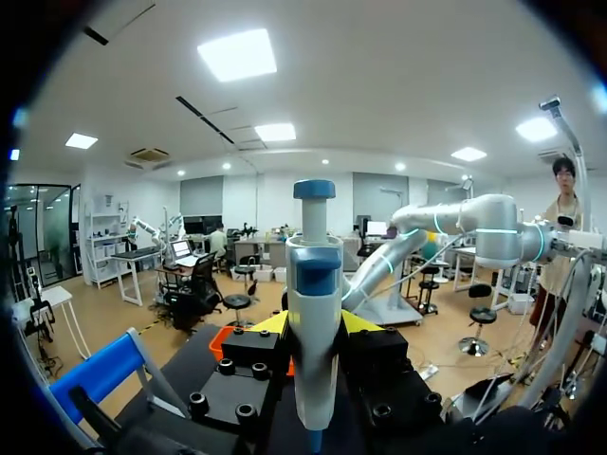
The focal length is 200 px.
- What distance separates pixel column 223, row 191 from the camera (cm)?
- 530.9 centimetres
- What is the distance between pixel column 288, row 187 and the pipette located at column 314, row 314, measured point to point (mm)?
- 5333 millimetres
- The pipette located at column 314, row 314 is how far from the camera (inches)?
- 3.1 inches
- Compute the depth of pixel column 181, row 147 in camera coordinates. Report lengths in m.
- 2.852 metres
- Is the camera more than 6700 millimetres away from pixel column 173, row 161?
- No
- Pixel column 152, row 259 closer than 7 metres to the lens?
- Yes
